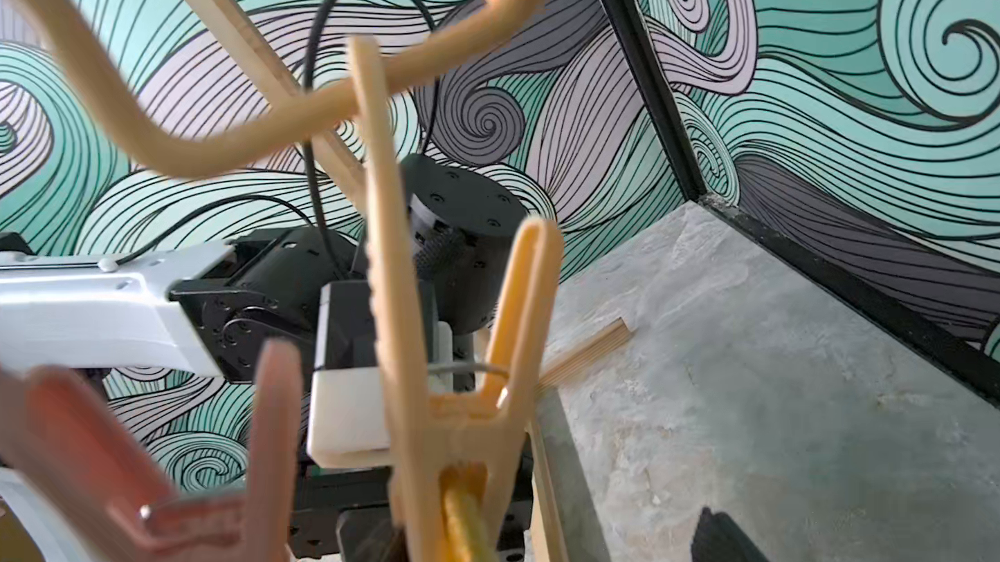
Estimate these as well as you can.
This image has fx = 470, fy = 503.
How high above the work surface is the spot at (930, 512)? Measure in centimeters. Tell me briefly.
Its height is 0.0 cm.
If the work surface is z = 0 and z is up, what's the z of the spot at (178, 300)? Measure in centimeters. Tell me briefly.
Its height is 30.6 cm.
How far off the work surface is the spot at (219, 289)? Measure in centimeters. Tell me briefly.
Its height is 29.9 cm.
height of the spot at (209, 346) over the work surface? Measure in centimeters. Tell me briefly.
Its height is 28.0 cm.
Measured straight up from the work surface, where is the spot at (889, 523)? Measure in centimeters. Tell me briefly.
Its height is 0.0 cm.
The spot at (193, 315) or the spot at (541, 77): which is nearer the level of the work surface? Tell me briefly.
It's the spot at (541, 77).
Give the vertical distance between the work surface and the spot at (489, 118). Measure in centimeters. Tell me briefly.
Its height is 24.6 cm.
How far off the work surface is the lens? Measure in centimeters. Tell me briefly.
It's 30.7 cm up.
